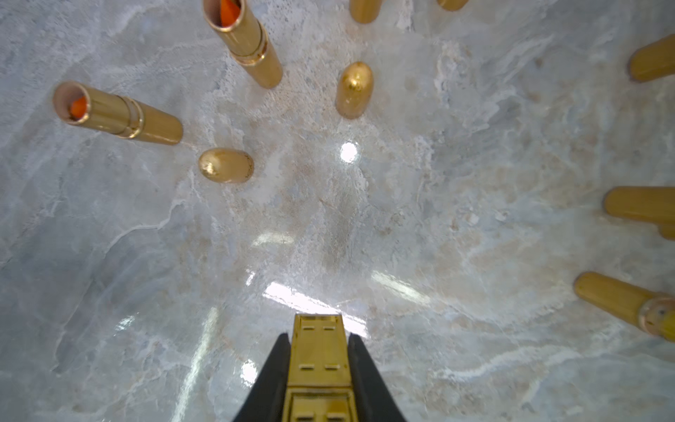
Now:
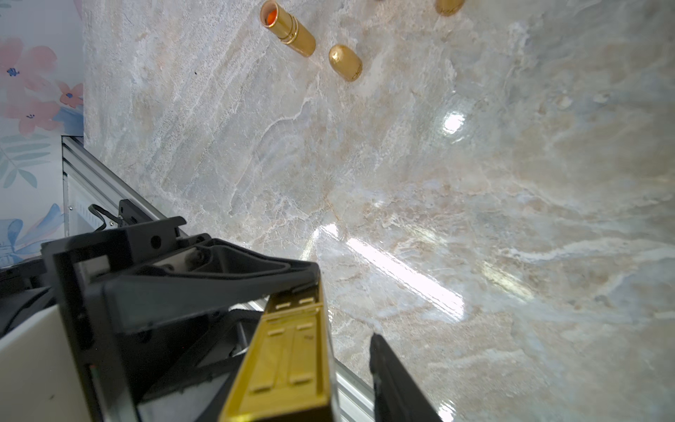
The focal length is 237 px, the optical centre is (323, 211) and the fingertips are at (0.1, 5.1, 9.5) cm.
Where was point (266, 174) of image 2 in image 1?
[119, 306]
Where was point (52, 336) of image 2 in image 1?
out of view
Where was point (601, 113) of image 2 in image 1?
[503, 230]
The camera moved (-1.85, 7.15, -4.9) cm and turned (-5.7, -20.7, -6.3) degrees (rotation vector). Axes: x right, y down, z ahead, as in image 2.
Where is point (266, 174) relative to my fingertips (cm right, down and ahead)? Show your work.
Same point in image 1: (119, 306)
Lens distortion: small, but non-square pixels can throw off triangulation
Estimated depth ≈ 26.9 cm
Right of the camera ≈ -6.4 cm
Down from the camera ≈ -3.9 cm
From the fingertips = (right, down, depth) − fingertips = (-6.4, -3.9, 26.9) − (0.1, 5.1, 9.5) = (-6.5, -9.0, 17.4) cm
If I closed now, would that point be between the fingertips? no
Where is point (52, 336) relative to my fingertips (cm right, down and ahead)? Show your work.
Same point in image 1: out of view, so can't triangulate
Estimated depth ≈ 8.8 cm
Right of the camera ≈ -10.1 cm
Down from the camera ≈ 4.4 cm
From the fingertips = (right, down, depth) − fingertips = (-10.1, 4.4, 8.8) − (0.1, 5.1, 9.5) = (-10.2, -0.7, -0.7) cm
If I closed now, would that point be between the fingertips? no
